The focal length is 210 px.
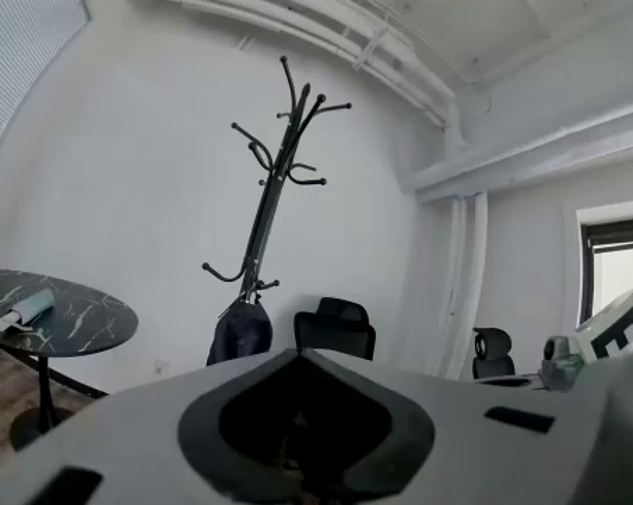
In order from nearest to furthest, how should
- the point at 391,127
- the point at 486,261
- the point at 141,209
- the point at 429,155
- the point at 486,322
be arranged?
the point at 141,209
the point at 486,322
the point at 486,261
the point at 391,127
the point at 429,155

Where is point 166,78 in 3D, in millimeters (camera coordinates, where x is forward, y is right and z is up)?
(958, -982, 1181)

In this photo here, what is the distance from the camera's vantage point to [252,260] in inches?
21.13

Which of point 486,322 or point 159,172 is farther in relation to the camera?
point 486,322

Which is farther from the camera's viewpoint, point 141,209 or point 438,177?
point 438,177

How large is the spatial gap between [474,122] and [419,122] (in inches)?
23.82

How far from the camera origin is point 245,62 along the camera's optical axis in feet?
3.914

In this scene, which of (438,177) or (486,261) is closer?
(486,261)

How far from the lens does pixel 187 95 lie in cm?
102.5

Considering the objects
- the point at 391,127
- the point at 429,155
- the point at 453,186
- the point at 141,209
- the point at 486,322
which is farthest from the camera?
the point at 429,155

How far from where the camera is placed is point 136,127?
88.8 centimetres

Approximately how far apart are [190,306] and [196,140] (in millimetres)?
977

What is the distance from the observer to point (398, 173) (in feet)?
5.531

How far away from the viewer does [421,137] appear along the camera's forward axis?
1.855 meters

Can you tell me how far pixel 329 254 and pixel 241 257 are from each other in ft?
1.815

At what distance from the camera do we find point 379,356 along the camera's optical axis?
152.3 cm

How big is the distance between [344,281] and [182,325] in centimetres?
102.2

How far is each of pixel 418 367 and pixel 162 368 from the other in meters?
1.726

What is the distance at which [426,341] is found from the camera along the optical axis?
4.814ft

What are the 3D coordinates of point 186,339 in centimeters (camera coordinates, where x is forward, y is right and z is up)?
(98.2, -70.0, -48.6)

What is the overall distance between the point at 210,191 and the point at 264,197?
27.87 inches

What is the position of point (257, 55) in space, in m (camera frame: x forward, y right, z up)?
(1.237, -0.427, 1.557)

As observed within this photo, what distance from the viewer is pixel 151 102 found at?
3.028 feet
